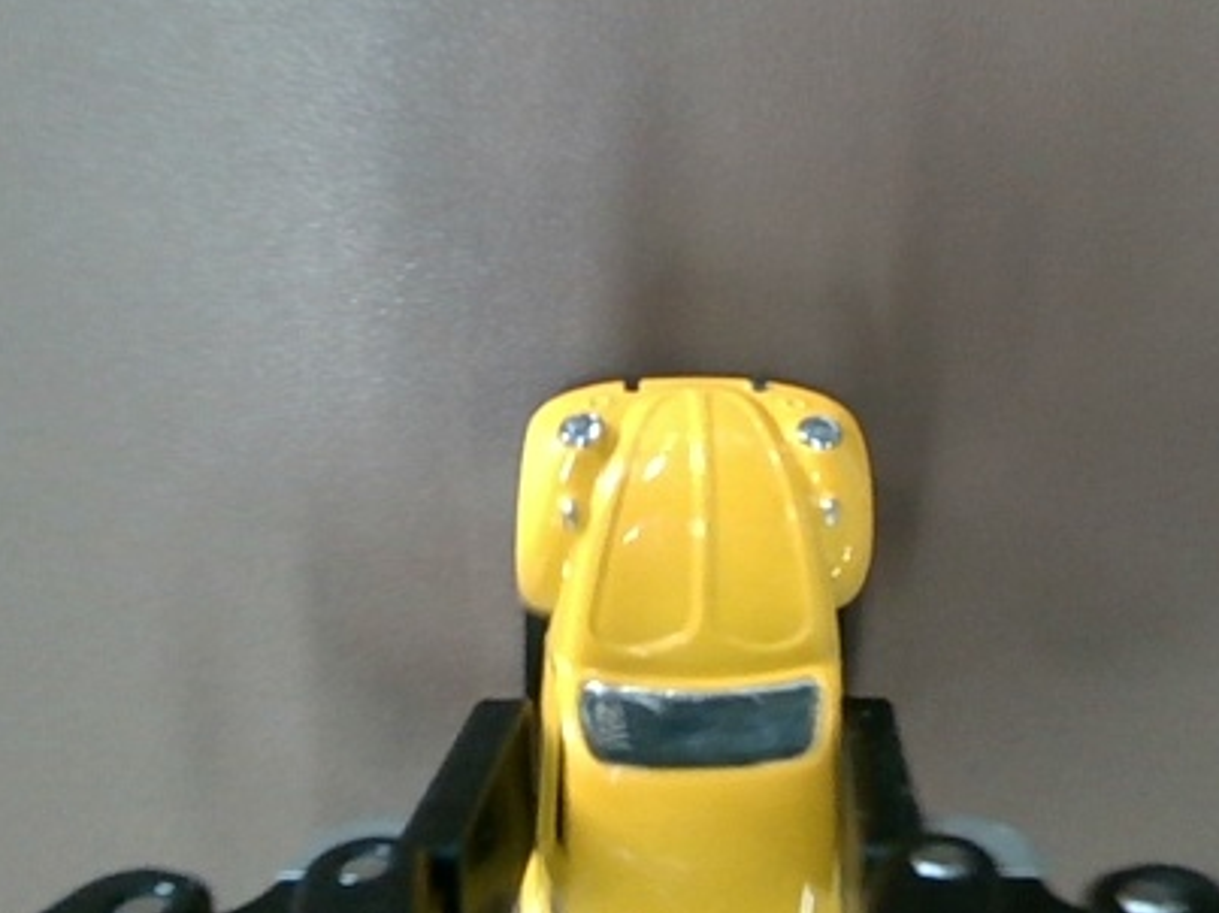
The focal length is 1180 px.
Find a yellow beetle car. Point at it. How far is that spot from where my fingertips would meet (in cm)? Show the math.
Where the fingertips would meet: pixel (679, 761), depth ≈ 16.4 cm
Yellow beetle car: pixel (694, 515), depth ≈ 14.5 cm
Ahead = object depth - fingertip depth = 14.5 - 16.4 = -1.9 cm
Right of the fingertips ≈ 0.3 cm
Down from the fingertips ≈ -3.8 cm
Total distance = sqrt(ahead^2 + right^2 + down^2) = sqrt((-1.9)^2 + 0.3^2 + (-3.8)^2) = 4.3 cm
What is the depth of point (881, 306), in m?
0.168
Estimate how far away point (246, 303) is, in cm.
16.0
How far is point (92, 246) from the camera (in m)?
0.157
